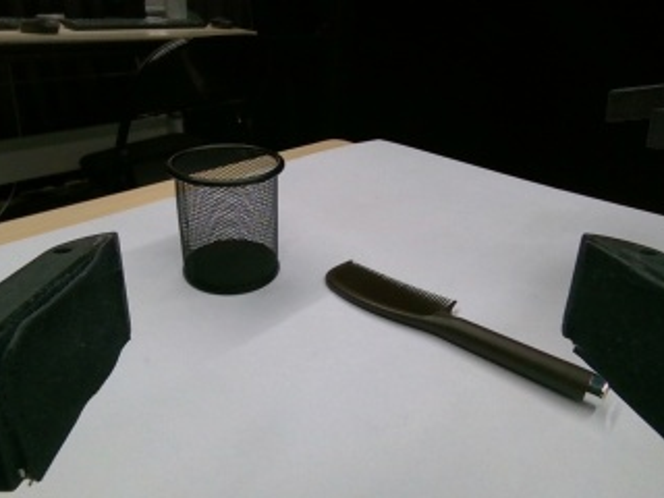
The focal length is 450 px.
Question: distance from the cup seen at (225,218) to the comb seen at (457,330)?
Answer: roughly 18.6 centimeters

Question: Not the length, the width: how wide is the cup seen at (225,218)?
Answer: Close to 7.4 centimeters.

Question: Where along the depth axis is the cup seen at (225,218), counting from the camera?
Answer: I'd say 33.1 centimeters.

